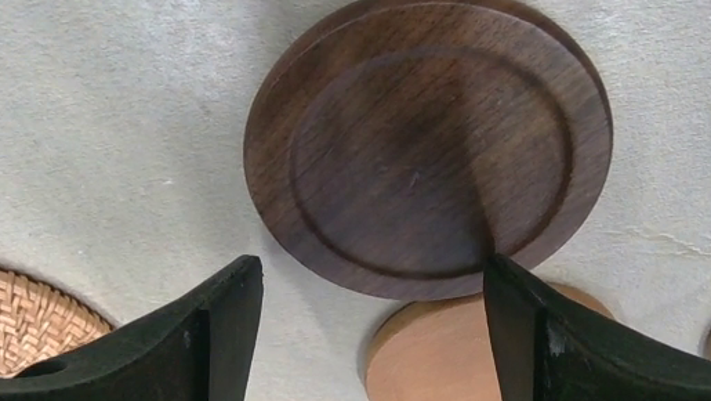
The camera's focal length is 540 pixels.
Prompt: Does the dark wooden coaster near (430, 133) stretch wider than 4 centimeters? (yes/no)
Response: yes

Prompt: From the camera, how far is the dark wooden coaster near (430, 133) (cm)?
Response: 12.6 centimeters

